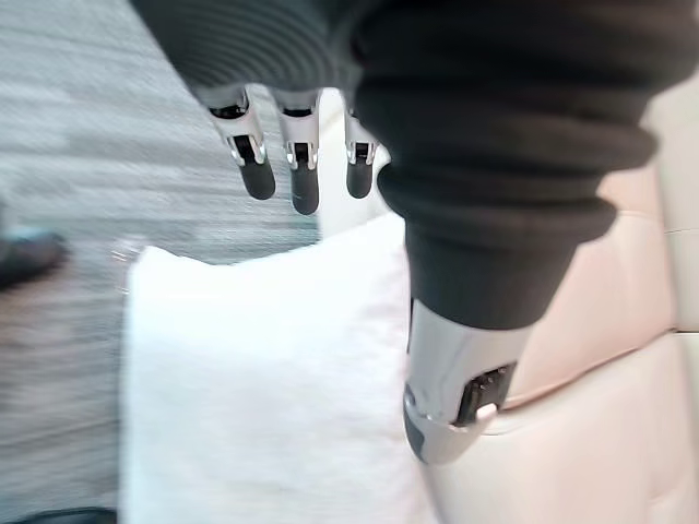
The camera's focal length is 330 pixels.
Input: So how far away from us is the spot at pixel (331,425) in this picture?
Output: 30.3 cm
Input: Range to the spot at pixel (287,471)?
Output: 30.6 cm
Input: Along the viewing direction, how far away is the spot at pixel (314,100)?
Output: 13.2 cm
Input: Estimate how far from the lens the spot at pixel (172,417) is.
Output: 35.3 cm
Input: So how far away from us is the spot at pixel (433,261) in this picture?
Output: 6.6 cm
Input: what's the real distance the spot at pixel (287,471) to the spot at pixel (331,425)
Output: 6.0 cm
